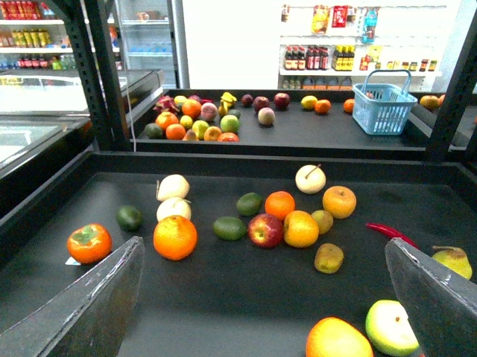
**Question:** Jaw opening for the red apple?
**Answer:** Roughly 3.2 in.

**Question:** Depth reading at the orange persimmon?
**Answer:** Roughly 24.9 in.

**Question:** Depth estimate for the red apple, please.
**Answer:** Roughly 26.3 in.

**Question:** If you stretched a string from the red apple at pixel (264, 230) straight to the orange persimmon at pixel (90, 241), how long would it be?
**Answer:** Roughly 14.9 in.

